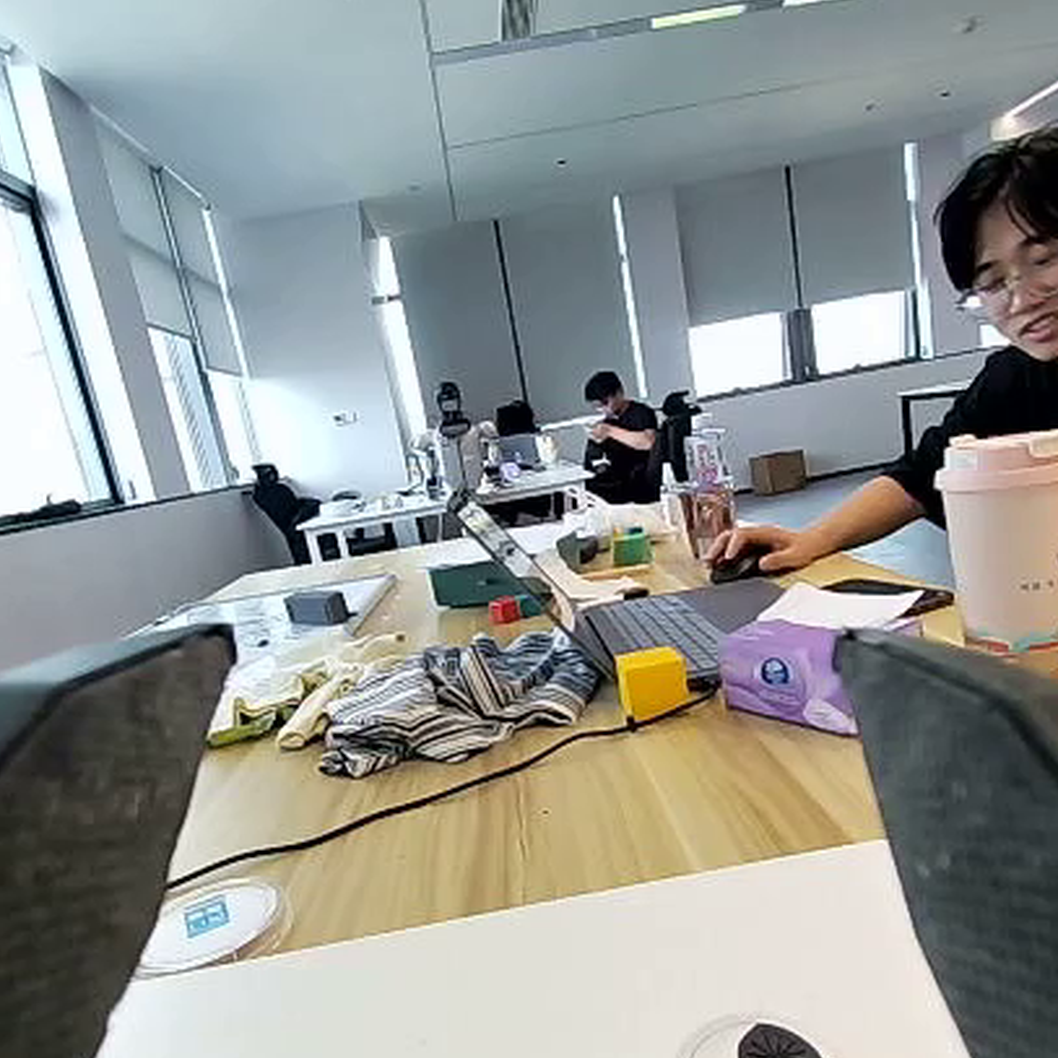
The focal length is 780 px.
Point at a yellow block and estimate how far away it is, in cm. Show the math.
Position in the image: (648, 674)
Endpoints: (618, 688), (685, 678)
Size in the image = sqrt((685 - 618)**2 + (688 - 678)**2) = 68 px
Actual size ~ 5.7 cm
Depth = focal length * actual size / size in the image = 780 * 5.7 / 68 = 65.4 cm
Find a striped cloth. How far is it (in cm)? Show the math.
Position in the image: (451, 700)
Endpoints: (326, 737), (589, 664)
Size in the image = sqrt((589 - 326)**2 + (737 - 664)**2) = 273 px
Actual size ~ 25.0 cm
Depth = focal length * actual size / size in the image = 780 * 25.0 / 273 = 71.4 cm
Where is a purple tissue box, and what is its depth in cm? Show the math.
Position in the image: (775, 661)
Endpoints: (785, 717), (800, 625)
Size in the image = sqrt((800 - 785)**2 + (717 - 625)**2) = 93 px
Actual size ~ 7.2 cm
Depth = focal length * actual size / size in the image = 780 * 7.2 / 93 = 60.4 cm
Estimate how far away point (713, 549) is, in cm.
106.3
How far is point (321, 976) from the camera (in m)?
0.380
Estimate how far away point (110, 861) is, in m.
0.070
